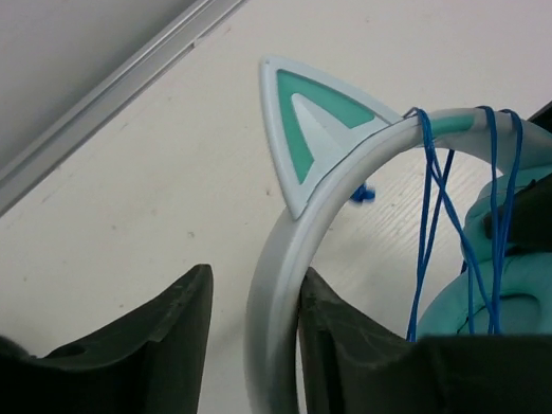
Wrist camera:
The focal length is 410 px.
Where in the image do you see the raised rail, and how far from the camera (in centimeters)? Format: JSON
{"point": [85, 128], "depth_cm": 46.6}
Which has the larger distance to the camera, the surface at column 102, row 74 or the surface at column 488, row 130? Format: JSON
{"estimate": "surface at column 102, row 74"}
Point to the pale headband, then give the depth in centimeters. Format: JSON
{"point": [282, 330], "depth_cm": 12.1}
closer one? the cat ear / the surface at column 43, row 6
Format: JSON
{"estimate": "cat ear"}
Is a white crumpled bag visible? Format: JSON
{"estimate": false}
